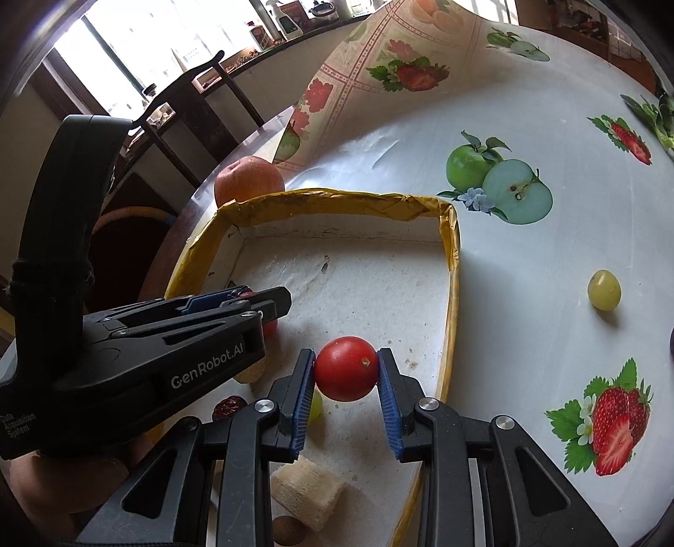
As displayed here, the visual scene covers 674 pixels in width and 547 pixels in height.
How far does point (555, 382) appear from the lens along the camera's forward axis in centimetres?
10.3

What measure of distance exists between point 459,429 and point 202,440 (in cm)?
8.0

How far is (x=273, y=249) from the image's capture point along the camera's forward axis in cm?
20.9

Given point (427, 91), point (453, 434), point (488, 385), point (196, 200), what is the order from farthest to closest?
point (196, 200) > point (427, 91) > point (488, 385) > point (453, 434)

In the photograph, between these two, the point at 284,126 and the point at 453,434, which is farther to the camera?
the point at 284,126

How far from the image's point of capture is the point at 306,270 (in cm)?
18.9

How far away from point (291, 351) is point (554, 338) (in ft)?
0.546

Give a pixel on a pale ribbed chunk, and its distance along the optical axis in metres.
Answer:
[306, 490], 0.096 metres

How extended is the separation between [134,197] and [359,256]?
1.148 m

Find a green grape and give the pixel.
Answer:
(317, 405)

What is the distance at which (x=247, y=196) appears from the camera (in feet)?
0.665

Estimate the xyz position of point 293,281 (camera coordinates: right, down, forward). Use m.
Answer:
(-0.037, -0.006, 0.189)

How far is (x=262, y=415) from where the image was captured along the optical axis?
0.240 feet

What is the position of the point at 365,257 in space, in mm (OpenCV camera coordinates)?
(14, -22, 177)

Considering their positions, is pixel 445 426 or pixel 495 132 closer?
pixel 445 426

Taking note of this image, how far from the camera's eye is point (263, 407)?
77 mm

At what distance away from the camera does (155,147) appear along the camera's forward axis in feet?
2.289

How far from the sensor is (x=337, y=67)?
0.209m

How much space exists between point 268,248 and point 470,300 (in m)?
0.160
